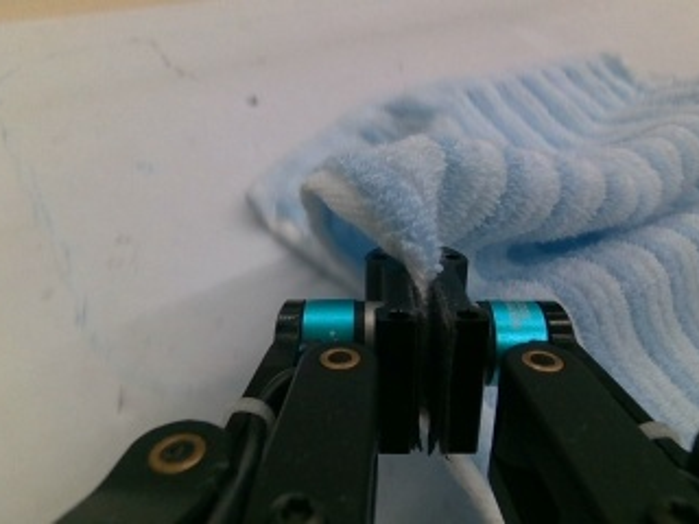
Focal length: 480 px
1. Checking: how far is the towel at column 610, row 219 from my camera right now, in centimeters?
16.6
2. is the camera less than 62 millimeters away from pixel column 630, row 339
no
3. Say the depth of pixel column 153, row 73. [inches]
8.4
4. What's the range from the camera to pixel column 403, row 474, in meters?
0.123
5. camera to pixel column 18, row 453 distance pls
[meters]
0.115
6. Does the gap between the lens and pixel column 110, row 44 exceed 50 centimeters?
no
